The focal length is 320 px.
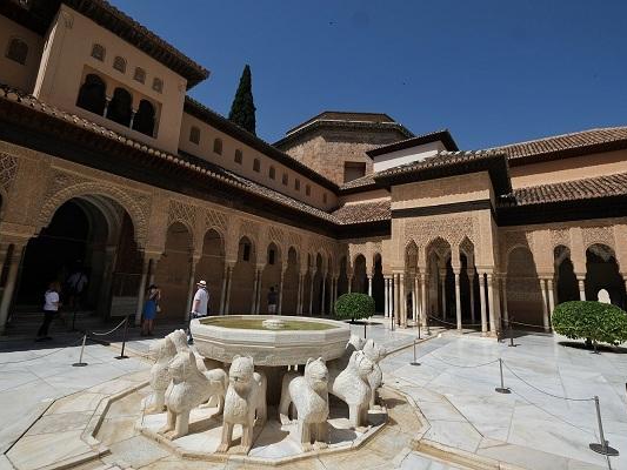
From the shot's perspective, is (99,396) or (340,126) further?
(340,126)

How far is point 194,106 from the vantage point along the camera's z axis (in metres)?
13.8

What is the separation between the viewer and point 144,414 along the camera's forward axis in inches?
153

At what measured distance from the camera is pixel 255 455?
10.1ft

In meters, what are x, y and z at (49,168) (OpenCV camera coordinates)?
(-6.79, -1.71, 8.32)

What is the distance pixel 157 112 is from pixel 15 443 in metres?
11.3

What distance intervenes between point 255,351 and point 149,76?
1169cm

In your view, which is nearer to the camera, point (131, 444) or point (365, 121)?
point (131, 444)

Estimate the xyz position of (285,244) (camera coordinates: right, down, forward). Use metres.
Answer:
(-1.36, 0.48, 15.52)

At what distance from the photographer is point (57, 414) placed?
365cm

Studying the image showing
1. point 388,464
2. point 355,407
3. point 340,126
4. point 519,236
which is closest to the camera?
point 388,464

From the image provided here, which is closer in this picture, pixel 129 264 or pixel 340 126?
pixel 129 264

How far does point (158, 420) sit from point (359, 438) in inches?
90.1

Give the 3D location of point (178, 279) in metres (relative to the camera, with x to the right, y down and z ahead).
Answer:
(-5.62, 1.83, 13.39)

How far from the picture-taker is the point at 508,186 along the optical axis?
13954 mm

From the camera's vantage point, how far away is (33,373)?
518 cm

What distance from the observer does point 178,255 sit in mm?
13494

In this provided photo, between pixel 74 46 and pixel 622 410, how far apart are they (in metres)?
14.9

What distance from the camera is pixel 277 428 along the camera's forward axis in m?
3.71

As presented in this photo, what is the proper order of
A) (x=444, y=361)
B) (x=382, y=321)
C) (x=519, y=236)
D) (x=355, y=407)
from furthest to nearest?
(x=382, y=321) > (x=519, y=236) > (x=444, y=361) > (x=355, y=407)

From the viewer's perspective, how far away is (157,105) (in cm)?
1181

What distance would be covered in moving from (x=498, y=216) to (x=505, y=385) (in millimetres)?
10197

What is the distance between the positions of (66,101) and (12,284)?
5290 mm
